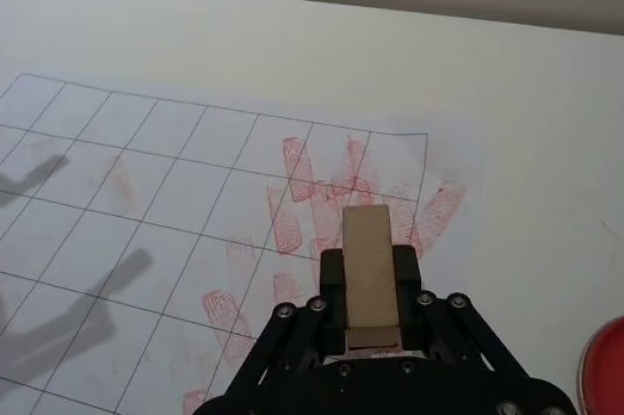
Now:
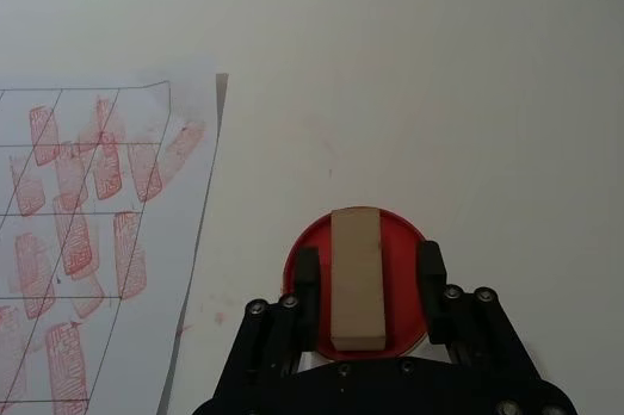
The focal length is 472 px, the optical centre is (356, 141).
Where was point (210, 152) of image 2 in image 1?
[472, 220]
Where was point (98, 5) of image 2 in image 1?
[344, 39]
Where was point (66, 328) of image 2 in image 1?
hidden
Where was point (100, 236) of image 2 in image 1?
hidden
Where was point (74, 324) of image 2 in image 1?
hidden
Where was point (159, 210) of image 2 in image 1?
hidden
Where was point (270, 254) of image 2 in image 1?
[546, 356]
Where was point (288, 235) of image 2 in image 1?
[565, 337]
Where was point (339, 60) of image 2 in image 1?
[610, 139]
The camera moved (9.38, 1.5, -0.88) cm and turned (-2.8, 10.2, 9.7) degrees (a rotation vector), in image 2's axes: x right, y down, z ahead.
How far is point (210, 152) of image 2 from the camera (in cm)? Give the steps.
Same point in image 1: (472, 220)
Lens distortion: small
With the camera's turn undone = (472, 220) rotated by (2.8, -10.2, -9.7) degrees = (395, 182)
Shift in x = 395 - 210 = 185 px
Pixels from centre = 395 - 356 = 39 px
Depth = (focal length * move right - pixels from centre * move ahead) / shift = (472 * 9.38 - 39 * (-0.88)) / 185 = (4427.36 - (-34.32)) / 185 = 4461.68 / 185 = 24.1 cm
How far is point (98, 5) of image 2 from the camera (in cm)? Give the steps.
Same point in image 1: (344, 39)
Lens distortion: small
With the camera's turn undone = (344, 39) rotated by (2.8, -10.2, -9.7) degrees = (239, 23)
Shift in x = 239 - 98 = 141 px
Pixels from centre = 239 - 356 = -117 px
Depth = (focal length * move right - pixels from centre * move ahead) / shift = (472 * 9.38 - (-117) * (-0.88)) / 141 = (4427.36 - 102.96) / 141 = 4324.4 / 141 = 30.7 cm
